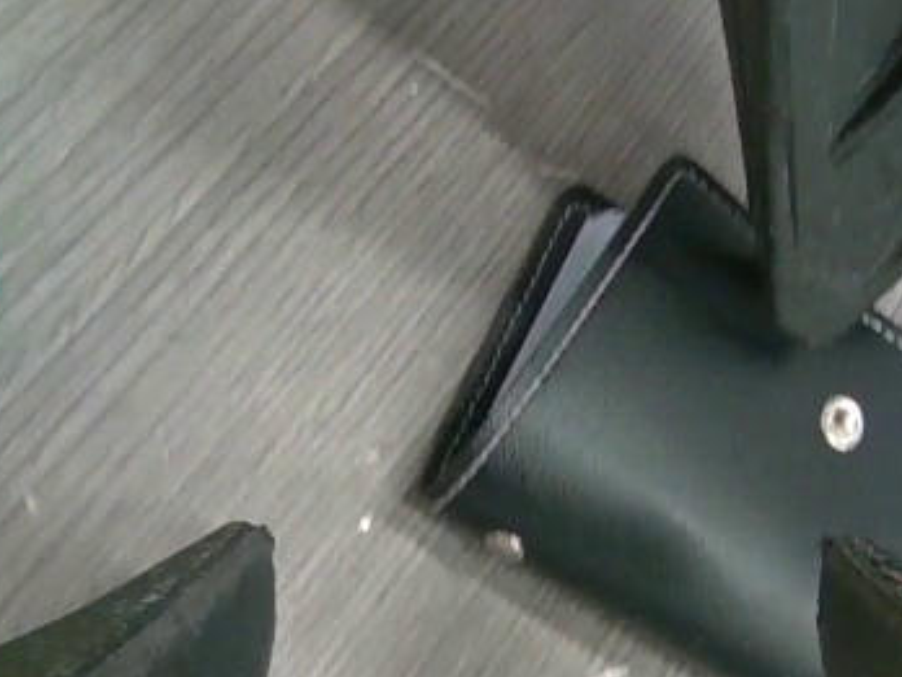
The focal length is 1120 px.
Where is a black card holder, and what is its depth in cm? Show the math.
Position in the image: (664, 444)
Opposite edges: (675, 643), (848, 332)
Span in pixels = sqrt((848 - 675)^2 + (643 - 332)^2) = 356 px
True span ≈ 6.3 cm
Depth = focal length * true span / span in pixels = 1120 * 6.3 / 356 = 19.8 cm
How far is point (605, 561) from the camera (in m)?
0.182
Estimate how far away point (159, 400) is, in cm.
17.9
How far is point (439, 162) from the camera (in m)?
0.206
